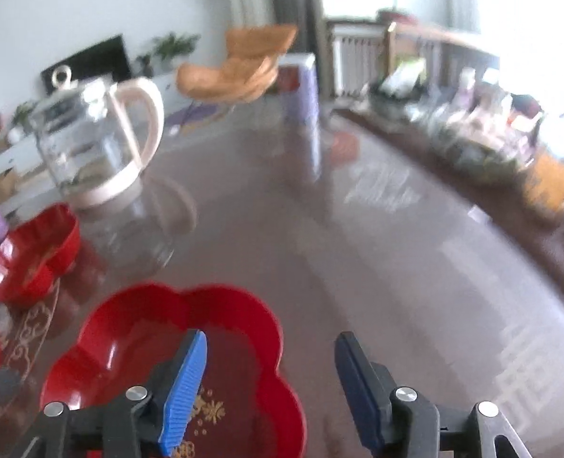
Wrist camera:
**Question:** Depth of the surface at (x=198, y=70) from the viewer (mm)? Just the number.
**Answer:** 1699

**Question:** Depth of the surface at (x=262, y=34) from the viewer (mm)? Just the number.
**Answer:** 1797

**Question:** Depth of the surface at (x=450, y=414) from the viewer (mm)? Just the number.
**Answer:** 64

